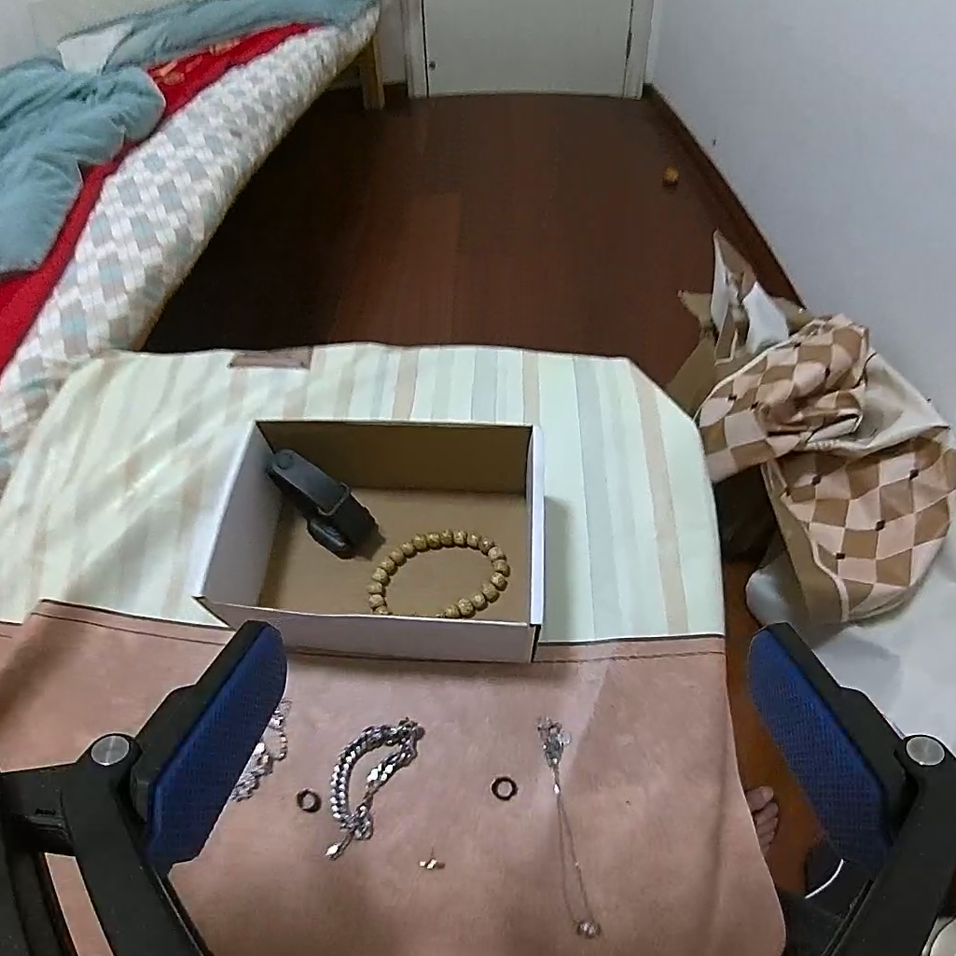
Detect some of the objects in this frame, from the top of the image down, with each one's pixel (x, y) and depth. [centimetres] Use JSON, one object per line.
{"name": "black watch", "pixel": [335, 518], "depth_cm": 32.3}
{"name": "white cardboard box", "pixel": [261, 563], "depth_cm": 33.4}
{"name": "wooden bead bracelet", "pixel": [489, 593], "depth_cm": 33.3}
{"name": "silver necklace", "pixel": [555, 740], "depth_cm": 29.1}
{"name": "silver necklace", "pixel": [271, 749], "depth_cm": 28.0}
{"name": "silver necklace", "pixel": [356, 823], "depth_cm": 25.8}

